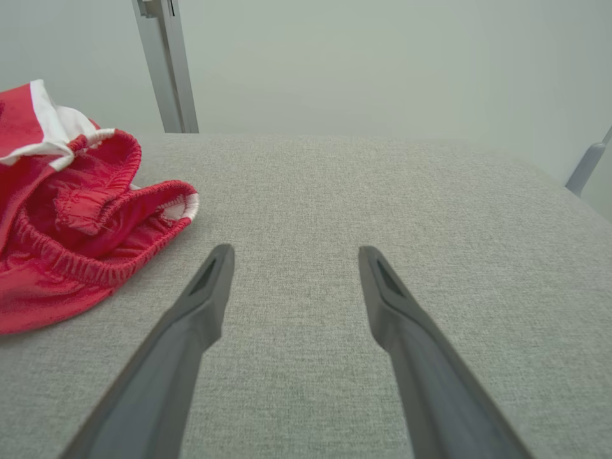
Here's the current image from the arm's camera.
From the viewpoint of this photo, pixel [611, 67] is 66 centimetres away.
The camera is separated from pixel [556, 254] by 25 centimetres.
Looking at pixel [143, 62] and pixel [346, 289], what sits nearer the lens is pixel [346, 289].
